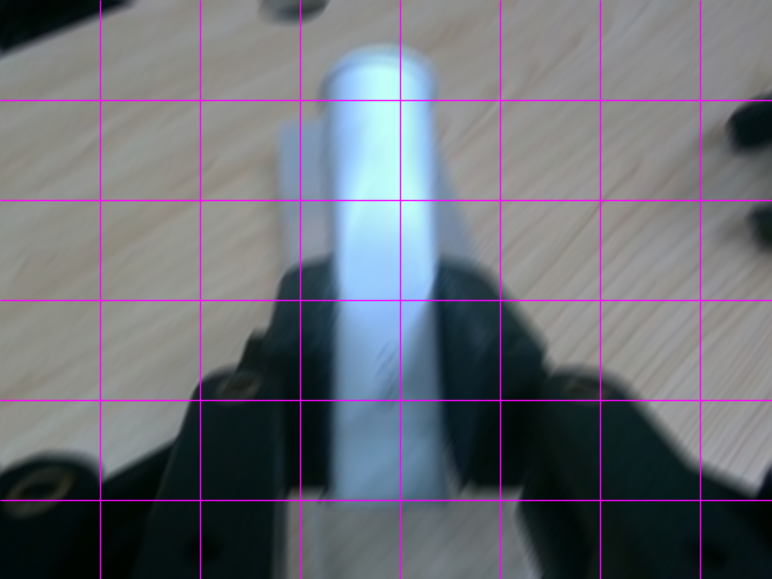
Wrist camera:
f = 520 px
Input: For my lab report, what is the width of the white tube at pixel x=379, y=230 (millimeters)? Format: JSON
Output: {"result_mm": 19}
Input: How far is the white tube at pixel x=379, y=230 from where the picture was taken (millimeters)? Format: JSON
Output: {"result_mm": 104}
